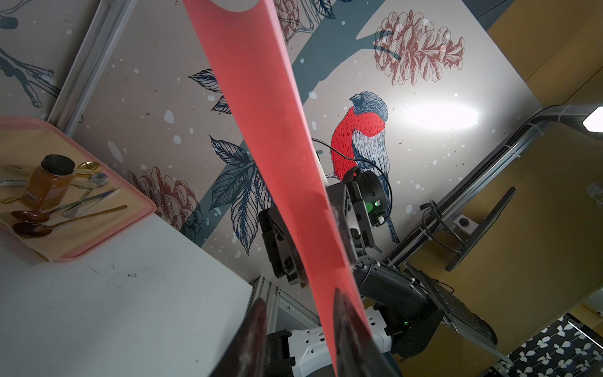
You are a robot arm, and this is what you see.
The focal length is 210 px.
<question>How much further away from here is point (516, 182) than point (416, 70)? Tell me briefly.</question>
<answer>About 12.6 cm.</answer>
<question>Would you say point (129, 110) sits under 30 cm away from the camera?</question>
<answer>nope</answer>
<question>Which one is less deep in the scene, point (380, 139) or point (271, 341)? Answer in a sentence.</question>
<answer>I'd say point (271, 341).</answer>
<question>How far off is point (352, 50) from whoever took this picture? Tell me briefly.</question>
<answer>Maybe 55.7 cm.</answer>
<question>Point (454, 161) is how far from the camera? Tell me briefly.</question>
<answer>About 62.9 cm.</answer>
<question>In three-dimensional space, how far apart are point (271, 341) and point (416, 70)? Answer in a sentence.</question>
<answer>It's about 71.0 cm.</answer>
<question>Point (454, 161) from point (516, 182), distance? Tell me briefly.</question>
<answer>About 26.4 cm apart.</answer>
<question>Measure point (352, 50) to point (380, 139), straight line. Answer in a sentence.</question>
<answer>It's about 23.8 cm.</answer>
